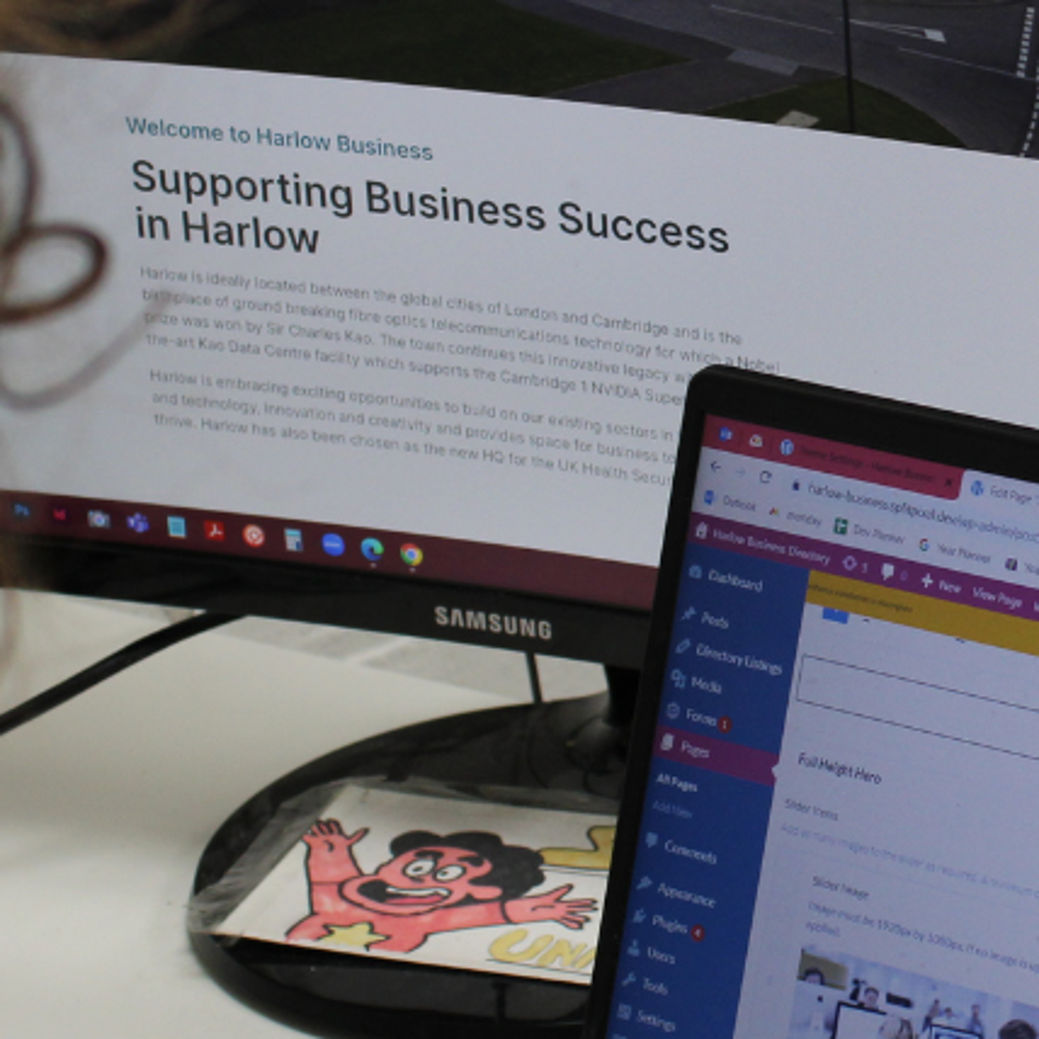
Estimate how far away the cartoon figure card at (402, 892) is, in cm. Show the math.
Opposite edges: (200, 895), (596, 942)
True span: about 13.2 cm
Apparent span = sqrt((596 - 200)^2 + (942 - 895)^2) = 399 px
Focal length: about 2580 px
Depth = focal length * true span / apparent span = 2580 * 13.2 / 399 = 85.4 cm
